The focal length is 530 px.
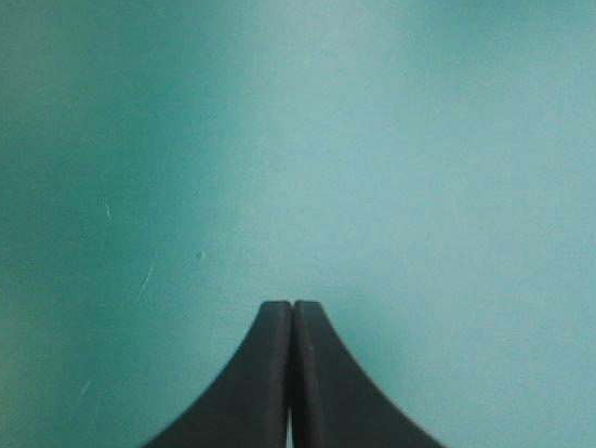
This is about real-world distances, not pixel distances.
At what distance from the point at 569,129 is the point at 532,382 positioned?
0.553 feet

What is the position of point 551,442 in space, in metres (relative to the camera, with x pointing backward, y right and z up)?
(-0.334, 0.152, -0.130)

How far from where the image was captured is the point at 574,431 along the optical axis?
0.334 m

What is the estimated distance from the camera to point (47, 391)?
361 mm

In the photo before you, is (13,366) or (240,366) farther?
(13,366)

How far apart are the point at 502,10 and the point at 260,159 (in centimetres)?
20.6

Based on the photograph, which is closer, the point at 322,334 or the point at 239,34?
the point at 322,334

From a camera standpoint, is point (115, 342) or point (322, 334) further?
point (115, 342)

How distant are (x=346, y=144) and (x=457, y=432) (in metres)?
0.198

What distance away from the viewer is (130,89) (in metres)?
0.397

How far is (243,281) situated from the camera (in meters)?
0.365

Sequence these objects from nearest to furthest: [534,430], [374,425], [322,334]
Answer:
[374,425] < [322,334] < [534,430]

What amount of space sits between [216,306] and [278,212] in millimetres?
76

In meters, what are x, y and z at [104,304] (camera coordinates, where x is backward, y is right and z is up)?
(-0.369, -0.133, -0.055)

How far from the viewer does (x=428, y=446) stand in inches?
2.74

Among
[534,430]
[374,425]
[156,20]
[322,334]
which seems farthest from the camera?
[156,20]

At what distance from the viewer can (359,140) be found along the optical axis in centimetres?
37.7

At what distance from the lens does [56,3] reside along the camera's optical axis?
41.5 cm

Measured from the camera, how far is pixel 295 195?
0.373 m

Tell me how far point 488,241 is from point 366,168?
0.308 feet

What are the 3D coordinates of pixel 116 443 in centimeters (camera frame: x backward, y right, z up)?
(-35.2, -11.7, -14.1)

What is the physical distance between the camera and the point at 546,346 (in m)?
0.343

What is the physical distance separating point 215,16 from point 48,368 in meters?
0.279
